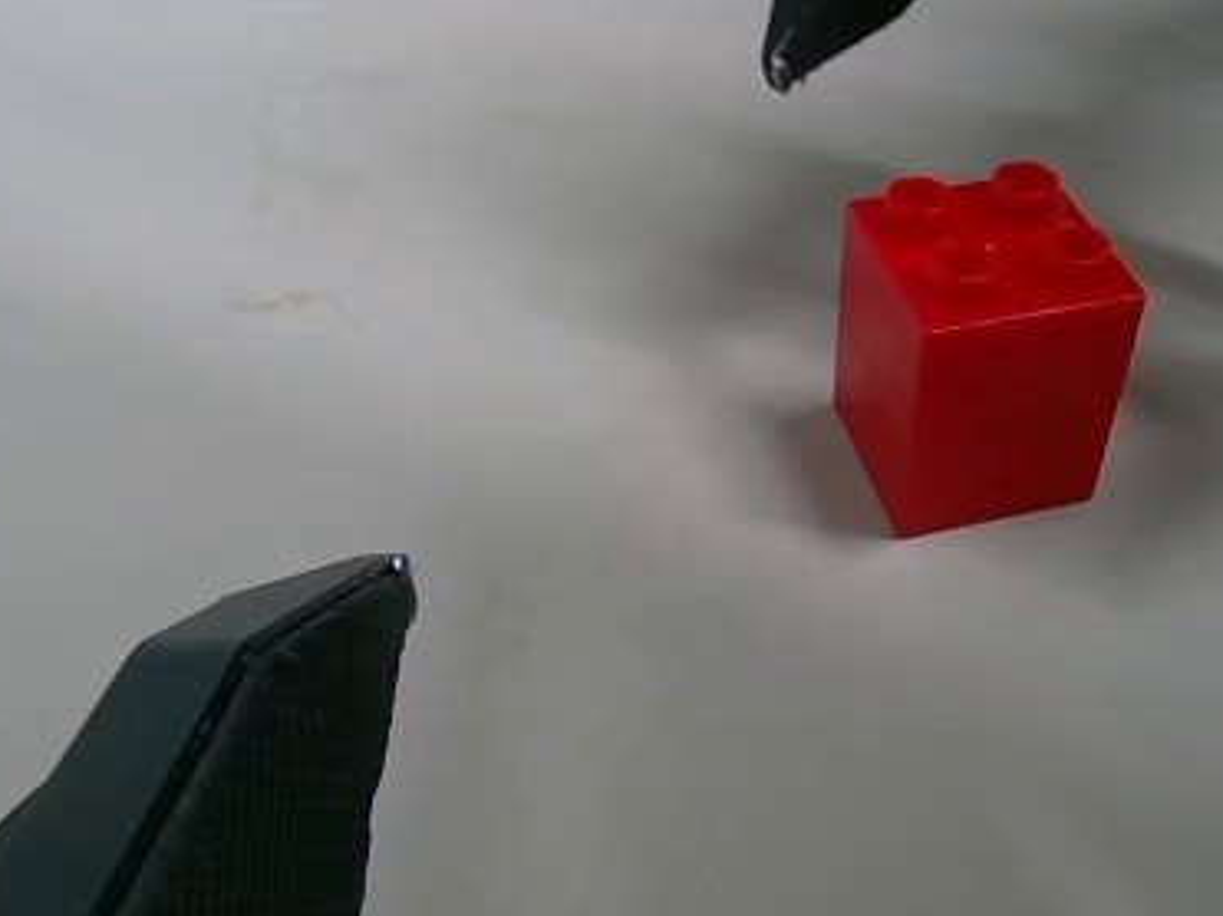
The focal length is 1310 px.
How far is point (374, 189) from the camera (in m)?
0.251
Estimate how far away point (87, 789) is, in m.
0.066
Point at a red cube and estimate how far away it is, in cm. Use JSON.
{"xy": [987, 308], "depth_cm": 16.5}
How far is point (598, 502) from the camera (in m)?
0.198
